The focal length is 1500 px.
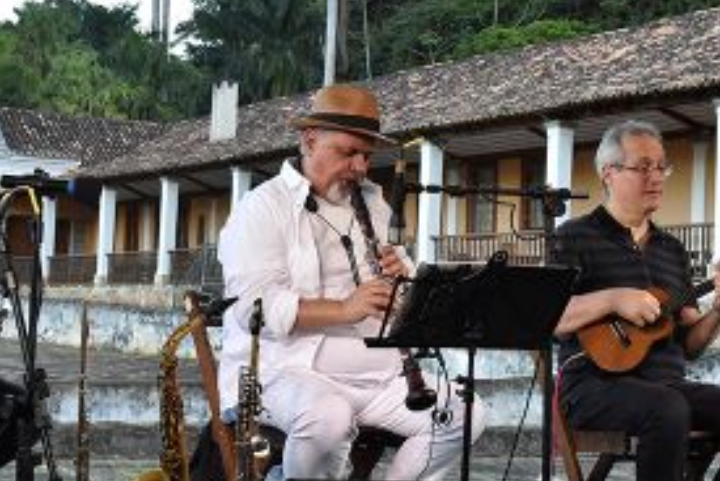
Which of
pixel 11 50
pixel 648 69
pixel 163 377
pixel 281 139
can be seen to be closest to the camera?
pixel 163 377

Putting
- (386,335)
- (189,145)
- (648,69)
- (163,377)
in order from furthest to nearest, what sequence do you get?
(189,145), (648,69), (163,377), (386,335)

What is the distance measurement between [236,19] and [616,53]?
30012mm

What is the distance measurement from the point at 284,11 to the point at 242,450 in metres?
50.2

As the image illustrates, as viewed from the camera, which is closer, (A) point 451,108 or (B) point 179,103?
(A) point 451,108

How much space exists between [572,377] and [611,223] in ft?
1.86

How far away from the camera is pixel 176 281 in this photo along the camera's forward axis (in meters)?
36.6

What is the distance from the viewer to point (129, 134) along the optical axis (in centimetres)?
4883

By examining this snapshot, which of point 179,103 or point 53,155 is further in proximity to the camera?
point 179,103

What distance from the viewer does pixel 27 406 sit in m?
3.39

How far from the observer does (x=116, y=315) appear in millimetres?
23403

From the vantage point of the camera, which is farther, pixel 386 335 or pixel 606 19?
pixel 606 19

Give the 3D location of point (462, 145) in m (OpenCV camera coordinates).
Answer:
(2.05, -1.92, 30.09)

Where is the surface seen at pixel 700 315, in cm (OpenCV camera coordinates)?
(123, 27, 540)

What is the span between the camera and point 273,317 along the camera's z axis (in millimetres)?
4546

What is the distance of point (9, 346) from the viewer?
85.5 ft

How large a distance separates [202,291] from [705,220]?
21.6m

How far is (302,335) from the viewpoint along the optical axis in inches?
186

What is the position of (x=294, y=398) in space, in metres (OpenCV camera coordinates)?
(-0.20, 0.48, 4.58)

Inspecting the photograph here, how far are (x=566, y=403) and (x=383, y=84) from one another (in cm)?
2814

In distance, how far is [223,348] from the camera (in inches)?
193

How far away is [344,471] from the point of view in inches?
183

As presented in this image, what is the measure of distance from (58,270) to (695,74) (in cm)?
2568
